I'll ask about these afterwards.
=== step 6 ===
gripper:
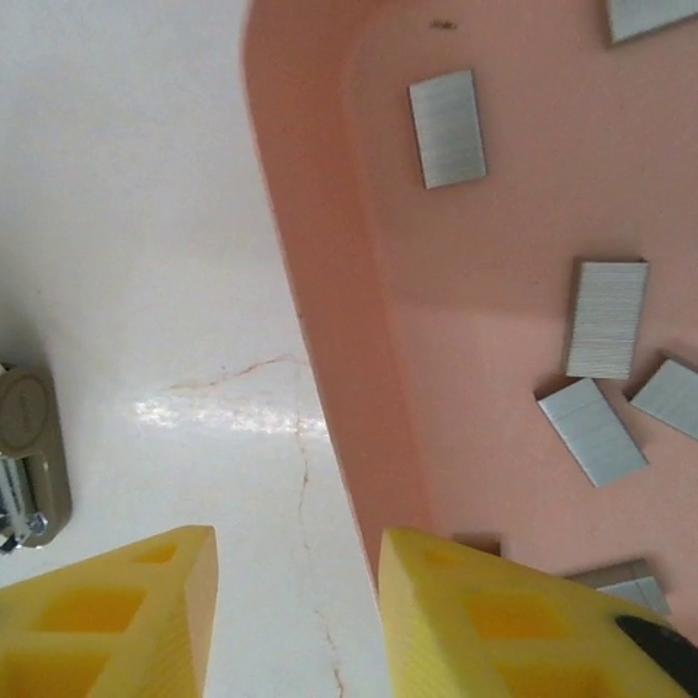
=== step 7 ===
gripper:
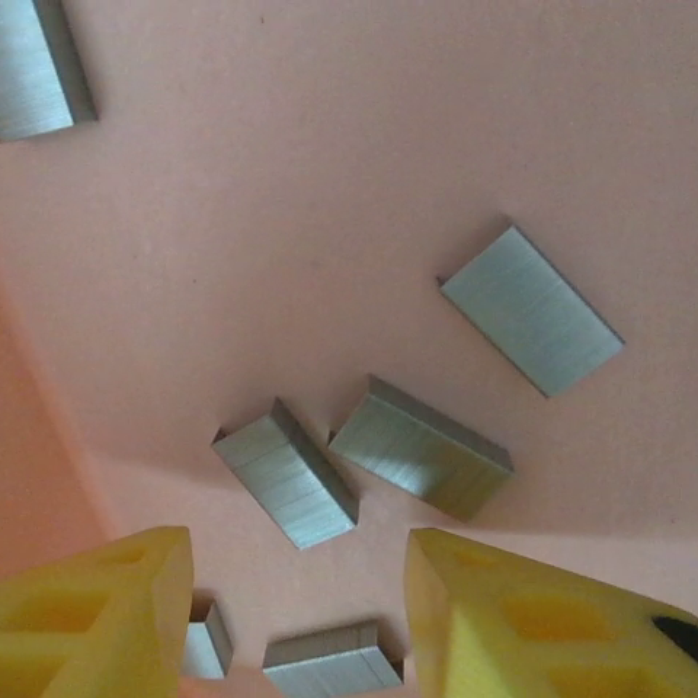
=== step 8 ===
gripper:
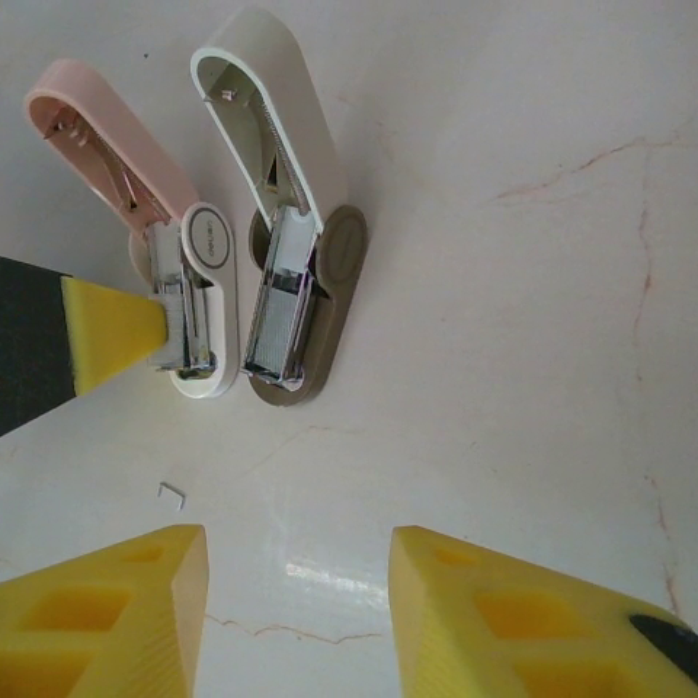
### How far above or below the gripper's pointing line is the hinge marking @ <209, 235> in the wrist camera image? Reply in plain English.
The gripper-frame vertical offset from the gripper line to the hinge marking @ <209, 235> comes out to 0.019 m up.

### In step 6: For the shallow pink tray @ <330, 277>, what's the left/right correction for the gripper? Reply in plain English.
In the left-right direction, the shallow pink tray @ <330, 277> is displaced from the claw by 0.006 m right.

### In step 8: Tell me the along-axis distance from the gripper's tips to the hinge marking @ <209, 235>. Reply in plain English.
Depth-wise, along the approach, the hinge marking @ <209, 235> lies in front of the fingers by 0.124 m.

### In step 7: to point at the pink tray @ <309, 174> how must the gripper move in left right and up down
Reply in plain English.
The sideways and vertical offset from the gripper's axis to the pink tray @ <309, 174> is 0.001 m right and 0.058 m up.

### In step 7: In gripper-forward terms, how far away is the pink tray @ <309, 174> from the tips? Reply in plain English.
Along where the gripper points, the separation between its tips and the pink tray @ <309, 174> is 0.012 m.

